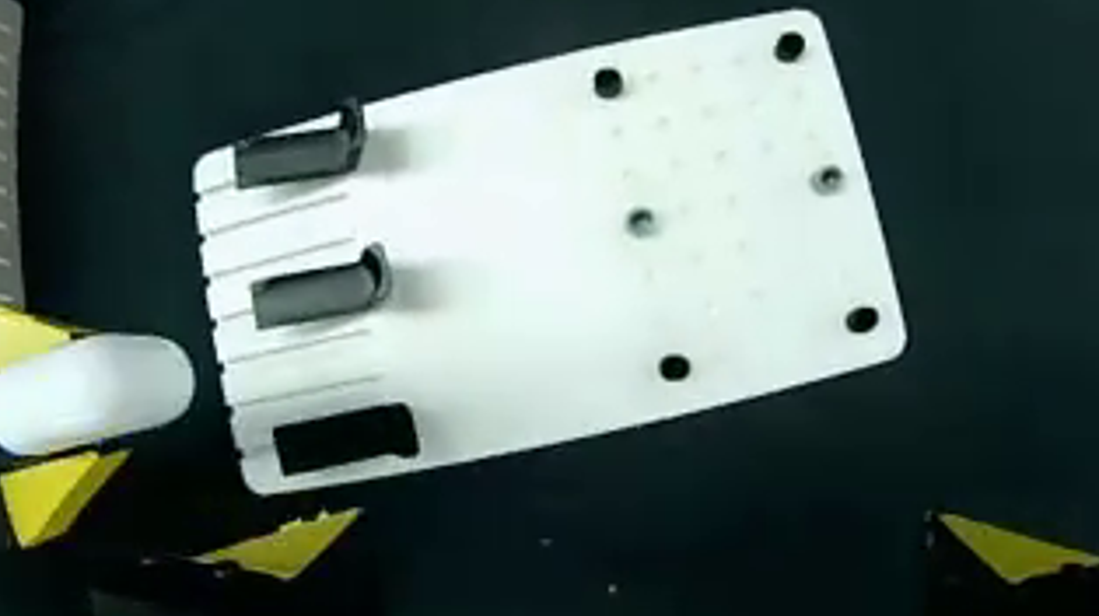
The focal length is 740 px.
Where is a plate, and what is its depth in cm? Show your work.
Pixel: (572, 232)
Endpoints: (499, 71), (583, 436)
Size in the image = √((583 − 499)² + (436 − 71)²) = 375 px
True size ≈ 15.9 cm
Depth = focal length × true size ÷ size in the image = 740 × 15.9 ÷ 375 = 31.4 cm
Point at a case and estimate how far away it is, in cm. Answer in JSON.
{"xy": [89, 393], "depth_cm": 12.1}
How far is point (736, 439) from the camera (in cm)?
30.2
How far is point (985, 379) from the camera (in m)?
0.308
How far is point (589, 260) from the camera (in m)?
0.301
